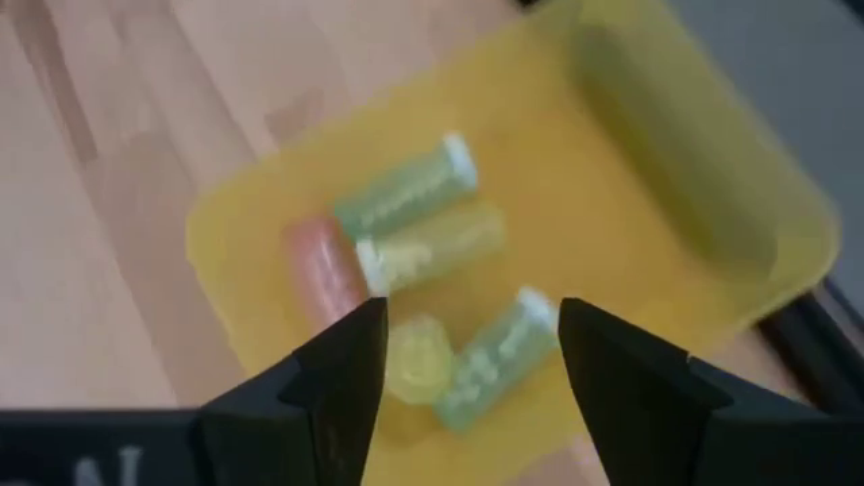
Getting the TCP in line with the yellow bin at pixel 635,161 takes 8.6 centimetres right and 2.0 centimetres up.
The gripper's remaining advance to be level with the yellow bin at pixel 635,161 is 11.3 centimetres.
